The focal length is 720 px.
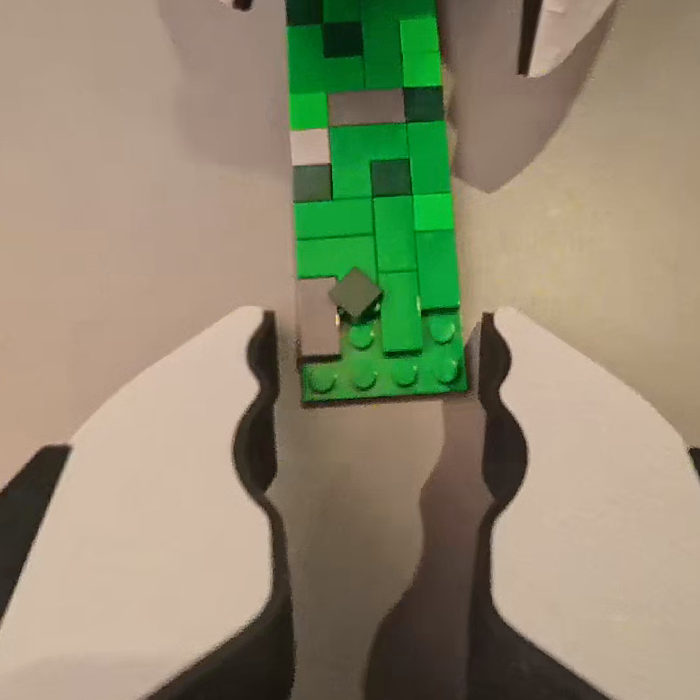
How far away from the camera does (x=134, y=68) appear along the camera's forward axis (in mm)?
164

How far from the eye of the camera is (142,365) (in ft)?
0.49

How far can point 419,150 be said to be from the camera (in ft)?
0.49

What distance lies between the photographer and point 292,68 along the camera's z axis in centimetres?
15.4

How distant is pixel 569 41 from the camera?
123mm

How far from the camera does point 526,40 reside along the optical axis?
125 mm
